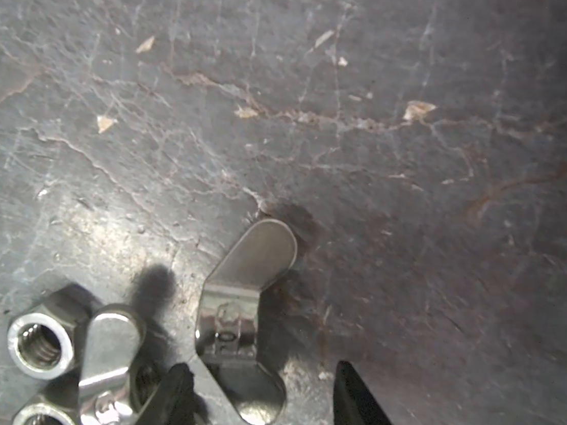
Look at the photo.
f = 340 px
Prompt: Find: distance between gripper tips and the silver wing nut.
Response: About 1.9cm straight-line.

